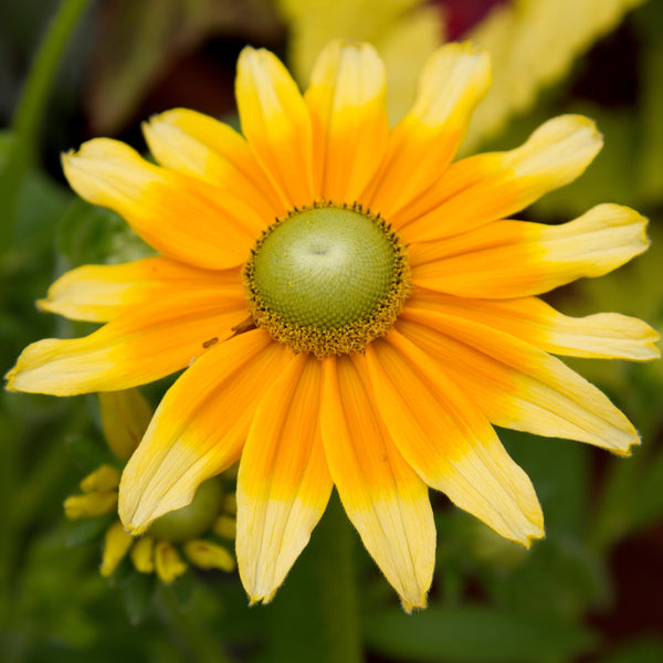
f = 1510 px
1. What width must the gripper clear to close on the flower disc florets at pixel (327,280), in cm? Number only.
2.2
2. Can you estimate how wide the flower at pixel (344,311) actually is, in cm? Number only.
8.3
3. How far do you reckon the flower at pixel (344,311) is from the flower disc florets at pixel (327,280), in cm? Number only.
0.5
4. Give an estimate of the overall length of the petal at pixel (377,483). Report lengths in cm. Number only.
3.5
